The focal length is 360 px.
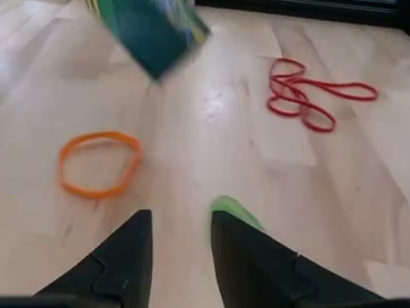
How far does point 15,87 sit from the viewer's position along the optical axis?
0.290 meters

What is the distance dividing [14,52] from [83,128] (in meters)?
0.155

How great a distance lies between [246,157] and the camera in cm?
26.3

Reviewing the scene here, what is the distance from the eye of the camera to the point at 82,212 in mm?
197

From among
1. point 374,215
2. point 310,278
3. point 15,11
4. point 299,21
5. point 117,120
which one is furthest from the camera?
point 299,21

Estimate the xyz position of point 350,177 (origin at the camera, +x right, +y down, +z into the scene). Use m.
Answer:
(0.098, 0.016, 0.264)

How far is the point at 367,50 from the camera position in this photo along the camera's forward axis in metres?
0.475

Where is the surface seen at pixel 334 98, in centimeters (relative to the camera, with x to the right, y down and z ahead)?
(11.9, -5.1, 35.9)

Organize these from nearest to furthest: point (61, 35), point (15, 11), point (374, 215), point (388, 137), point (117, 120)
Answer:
point (374, 215)
point (117, 120)
point (388, 137)
point (61, 35)
point (15, 11)

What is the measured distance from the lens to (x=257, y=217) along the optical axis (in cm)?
21.7

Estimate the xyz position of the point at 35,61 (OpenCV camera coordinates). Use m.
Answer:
(-0.164, -0.090, 0.332)

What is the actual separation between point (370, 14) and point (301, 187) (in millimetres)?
418

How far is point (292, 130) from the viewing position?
0.986 ft

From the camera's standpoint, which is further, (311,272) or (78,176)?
(78,176)

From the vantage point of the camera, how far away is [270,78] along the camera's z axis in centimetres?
37.2

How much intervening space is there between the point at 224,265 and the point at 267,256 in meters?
0.019

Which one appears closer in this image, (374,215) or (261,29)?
(374,215)

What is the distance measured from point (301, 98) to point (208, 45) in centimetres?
13.6

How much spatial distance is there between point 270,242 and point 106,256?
0.120 ft

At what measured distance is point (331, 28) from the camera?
0.528 m

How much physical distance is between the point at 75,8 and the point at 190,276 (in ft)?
1.385

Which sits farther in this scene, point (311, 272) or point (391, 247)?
point (391, 247)

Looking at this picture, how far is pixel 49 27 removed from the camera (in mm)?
405
